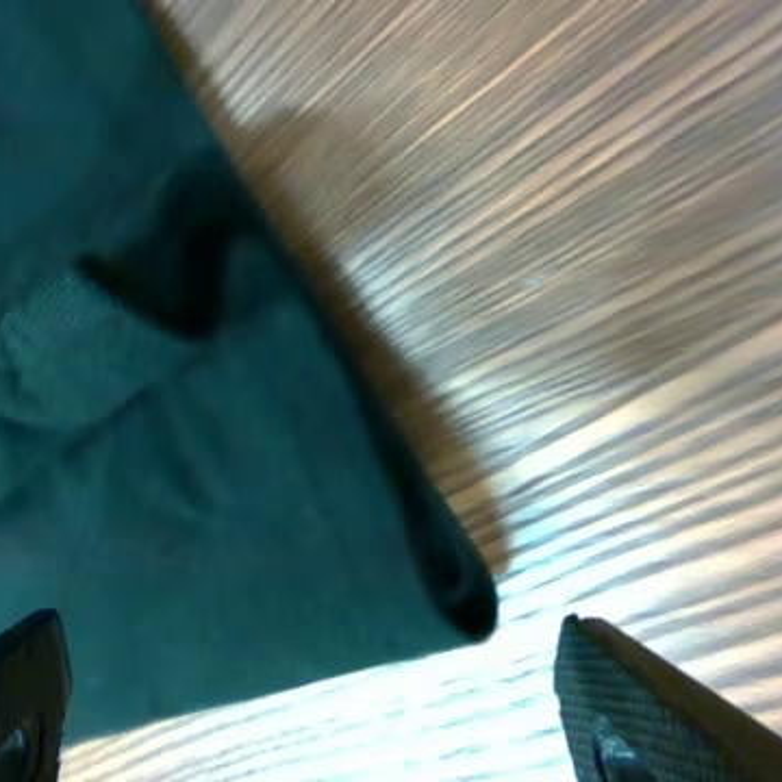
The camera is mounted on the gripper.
Hey, is the black fabric @ (9, 409) within 5 cm of your fingertips right now?

No.

